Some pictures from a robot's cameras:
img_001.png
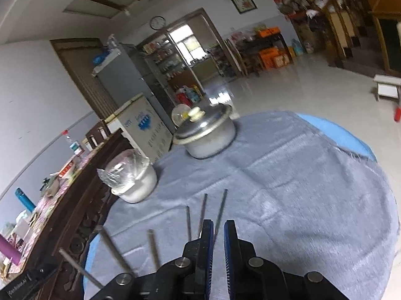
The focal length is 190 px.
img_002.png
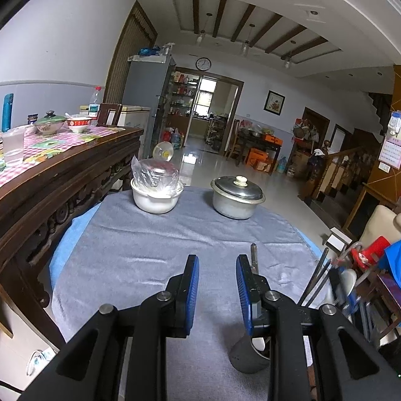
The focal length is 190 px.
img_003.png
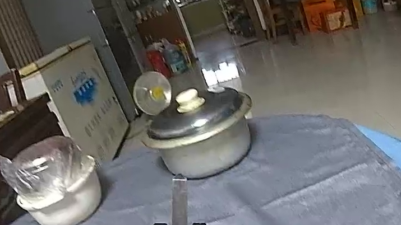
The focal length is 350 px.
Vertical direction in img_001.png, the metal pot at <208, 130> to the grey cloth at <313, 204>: down.
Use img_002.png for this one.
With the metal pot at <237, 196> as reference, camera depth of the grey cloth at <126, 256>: closer.
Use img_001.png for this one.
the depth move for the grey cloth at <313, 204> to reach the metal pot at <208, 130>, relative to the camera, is farther
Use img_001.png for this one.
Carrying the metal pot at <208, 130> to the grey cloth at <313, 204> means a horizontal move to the right in the frame.
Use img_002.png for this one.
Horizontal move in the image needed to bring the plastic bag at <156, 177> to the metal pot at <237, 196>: right.
